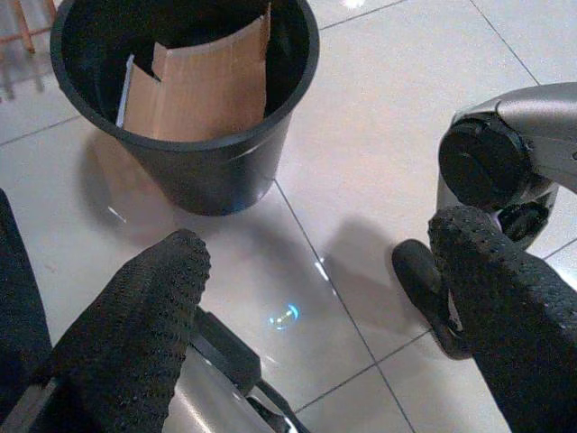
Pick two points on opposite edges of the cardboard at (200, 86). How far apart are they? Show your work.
Real span: about 18.7 cm
Edge pixels: (123, 112), (265, 65)
Span in pixels = sqrt((265 - 123)^2 + (112 - 65)^2) = 150 px
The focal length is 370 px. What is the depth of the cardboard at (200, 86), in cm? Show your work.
Distance from the camera = focal length * real span / span in pixels = 370 * 18.7 / 150 = 46.1 cm
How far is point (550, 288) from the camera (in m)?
0.064
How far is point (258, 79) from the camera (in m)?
0.481
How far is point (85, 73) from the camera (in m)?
0.367
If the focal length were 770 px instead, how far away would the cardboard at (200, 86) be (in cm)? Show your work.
Distance from the camera = focal length * real span / span in pixels = 770 * 18.7 / 150 = 96.0 cm
